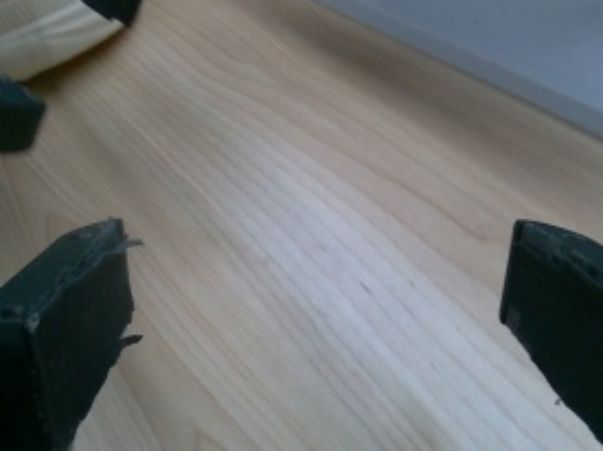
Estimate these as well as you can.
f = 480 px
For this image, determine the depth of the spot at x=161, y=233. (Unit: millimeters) roughly 209 mm
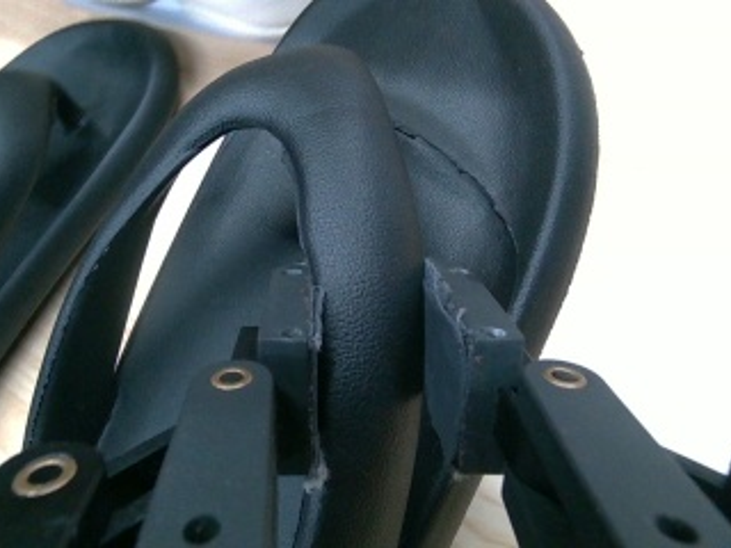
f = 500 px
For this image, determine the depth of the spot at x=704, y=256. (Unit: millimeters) roughly 160 mm
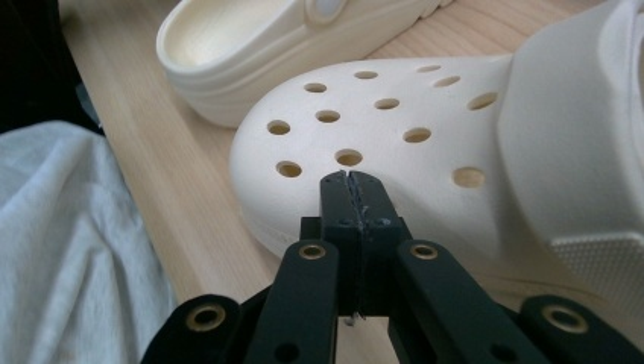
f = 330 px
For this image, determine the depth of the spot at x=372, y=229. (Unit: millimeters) roughly 78 mm
